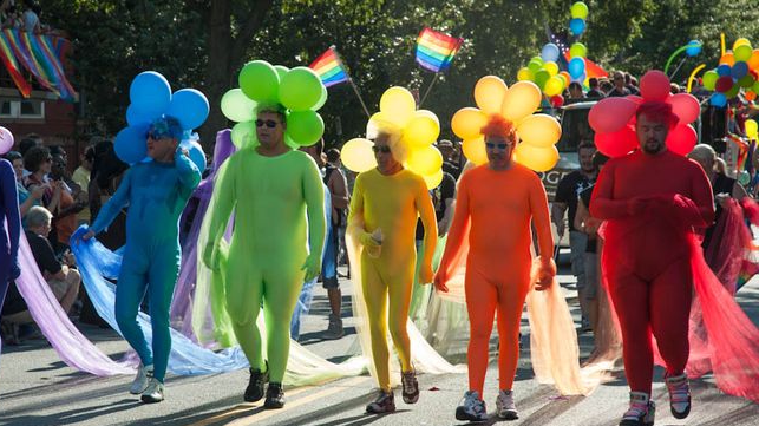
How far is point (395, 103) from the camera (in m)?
18.080
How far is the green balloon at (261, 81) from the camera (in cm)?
1755.0
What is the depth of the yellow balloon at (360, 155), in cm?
1875.8
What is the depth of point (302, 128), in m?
17.727
